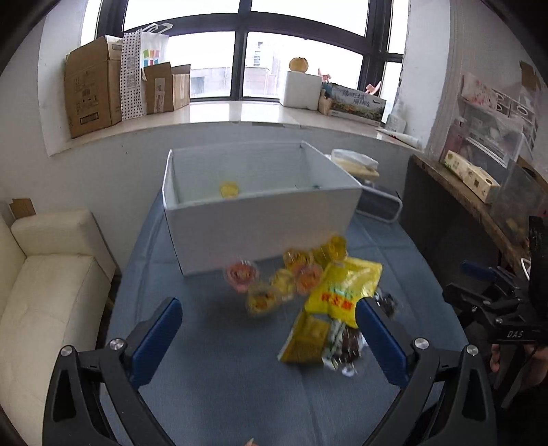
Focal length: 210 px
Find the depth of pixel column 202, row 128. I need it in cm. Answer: It's about 50.1 cm away.
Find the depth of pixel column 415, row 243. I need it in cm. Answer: It's about 103.0 cm away.
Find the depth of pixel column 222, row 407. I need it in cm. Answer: It's about 16.8 cm away.
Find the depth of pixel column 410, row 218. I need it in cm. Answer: It's about 87.5 cm away.
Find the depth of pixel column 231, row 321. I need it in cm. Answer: It's about 24.9 cm away.
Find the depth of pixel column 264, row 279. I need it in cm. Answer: It's about 30.2 cm away.
